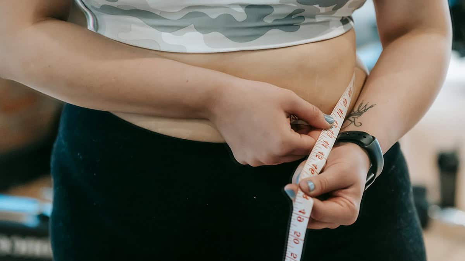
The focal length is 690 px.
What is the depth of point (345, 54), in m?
0.836
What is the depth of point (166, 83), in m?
0.749
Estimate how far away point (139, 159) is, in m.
0.805
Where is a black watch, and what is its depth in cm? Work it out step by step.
Pixel: (369, 150)
Edge pixels: (352, 130), (380, 173)
Size in the image = √((380 - 352)² + (173 - 130)²) = 51 px
Physical size ≈ 5.8 cm
Distance = focal length × physical size / size in the image = 690 × 5.8 / 51 = 78.5 cm
